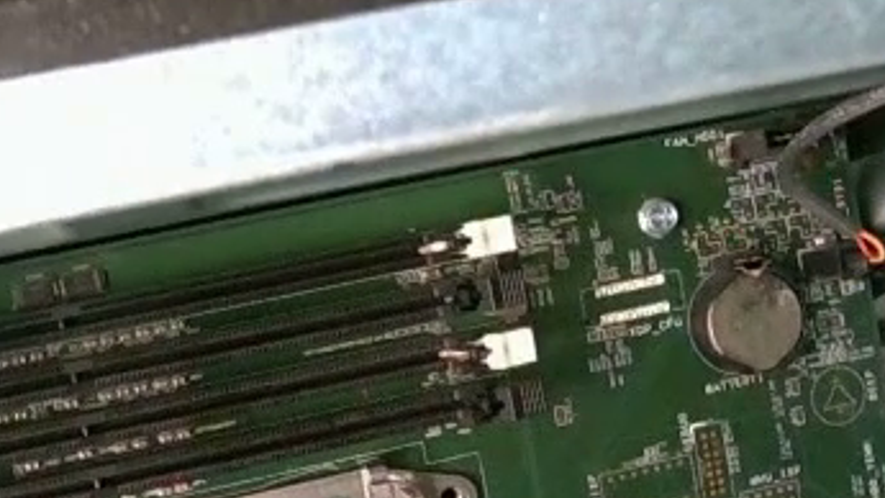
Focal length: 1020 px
From where the picture was taken, the coin battery at 747,317 is about 21 cm away.
To fit around the coin battery at 747,317, the fingers should spread 2 cm.
